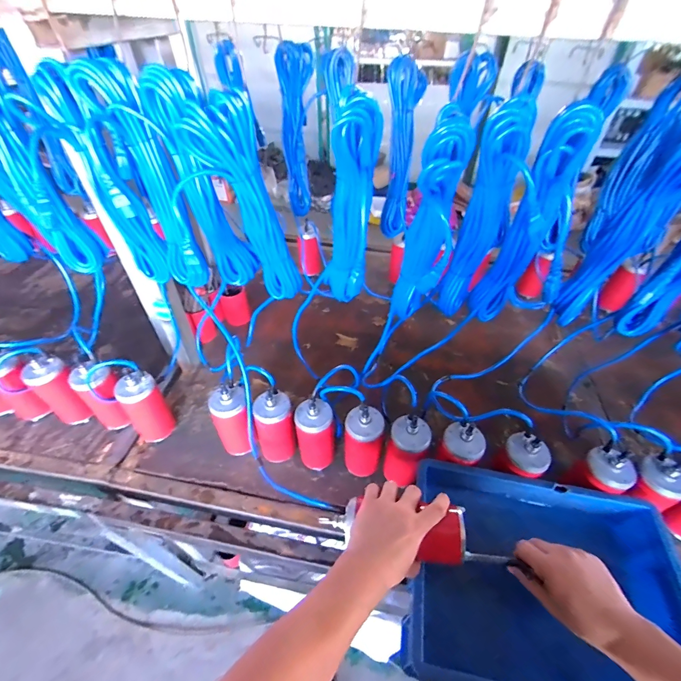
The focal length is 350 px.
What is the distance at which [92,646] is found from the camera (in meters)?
1.133

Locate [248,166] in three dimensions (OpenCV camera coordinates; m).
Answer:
(-0.136, -0.257, 0.511)

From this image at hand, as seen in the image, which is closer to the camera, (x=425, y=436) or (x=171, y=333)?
(x=425, y=436)

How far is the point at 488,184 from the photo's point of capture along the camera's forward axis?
488mm

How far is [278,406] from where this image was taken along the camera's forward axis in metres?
0.694

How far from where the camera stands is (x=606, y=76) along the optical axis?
0.599 m

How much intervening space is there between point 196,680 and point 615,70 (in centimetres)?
181.7

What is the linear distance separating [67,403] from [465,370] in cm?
101.7

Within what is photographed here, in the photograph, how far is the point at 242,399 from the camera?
2.369 feet

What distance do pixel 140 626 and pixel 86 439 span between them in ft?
2.801

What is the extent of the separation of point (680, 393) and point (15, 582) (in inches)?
88.19

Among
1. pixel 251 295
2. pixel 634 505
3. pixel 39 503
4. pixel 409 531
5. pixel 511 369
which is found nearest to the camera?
pixel 409 531

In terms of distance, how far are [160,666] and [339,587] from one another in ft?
4.121

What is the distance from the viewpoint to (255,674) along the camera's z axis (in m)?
0.302

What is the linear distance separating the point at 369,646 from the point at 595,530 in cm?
86.8

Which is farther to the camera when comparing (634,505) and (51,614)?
(51,614)

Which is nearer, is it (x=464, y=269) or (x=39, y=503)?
(x=464, y=269)

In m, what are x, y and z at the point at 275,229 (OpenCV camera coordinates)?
(-0.112, -0.192, 0.596)

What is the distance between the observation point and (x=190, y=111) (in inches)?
17.50

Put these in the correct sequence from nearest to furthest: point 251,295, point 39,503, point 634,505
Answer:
point 634,505 < point 39,503 < point 251,295

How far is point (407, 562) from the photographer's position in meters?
0.453

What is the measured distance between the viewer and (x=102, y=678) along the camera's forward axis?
1077 millimetres

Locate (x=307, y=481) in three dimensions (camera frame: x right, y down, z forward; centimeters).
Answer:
(-7.2, 31.3, 76.8)
